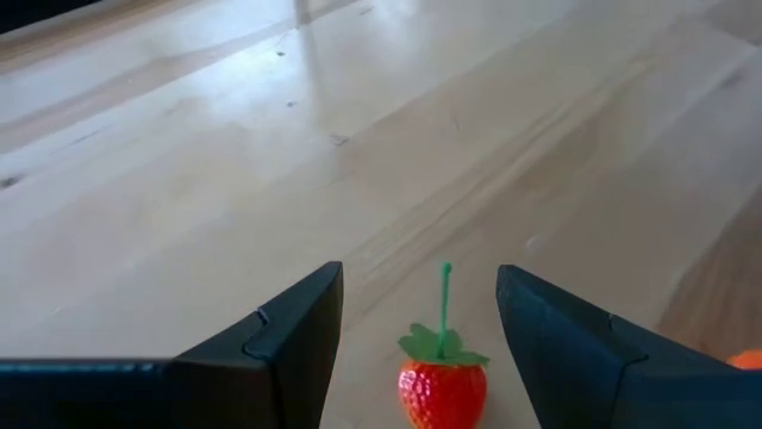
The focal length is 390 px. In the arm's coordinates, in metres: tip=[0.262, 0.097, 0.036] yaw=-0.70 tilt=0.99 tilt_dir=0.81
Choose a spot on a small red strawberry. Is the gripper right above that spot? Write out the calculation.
Small red strawberry: at (442, 387)
Where the gripper would land: (403, 326)
Gap right in the picture: about 0.008 m
Gap up in the picture: about -0.025 m
Picture right, in the arm's axes = (cos(yaw), sin(yaw)) = (cos(-0.70), sin(-0.70)) = (0.765, -0.644)
Picture up, in the arm's axes = (-sin(yaw), cos(yaw)) = (0.644, 0.765)
Move = gap right * picture right + gap up * picture up = 0.008 * (0.765, -0.644) + (-0.025) * (0.644, 0.765) = (-0.010, -0.024) m
Target = tip + move = (0.262, 0.097) + (-0.010, -0.024) = (0.252, 0.073) m
Length of the move = sqrt((-0.010)^2 + (-0.024)^2) = 0.026 m
Lined up (within 0.02 m)? 0.026 >= 0.02, so no
